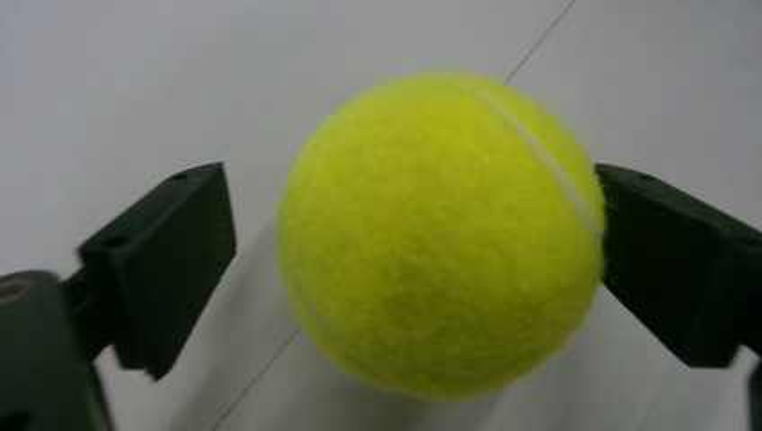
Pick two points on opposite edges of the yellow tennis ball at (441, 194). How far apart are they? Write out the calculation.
True span ≈ 5.4 cm
Edges: (441, 74), (441, 397)
Span in the image = 397 - 74 = 323 px
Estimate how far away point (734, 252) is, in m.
0.062
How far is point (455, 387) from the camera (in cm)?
6.2
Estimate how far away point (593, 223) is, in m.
0.060
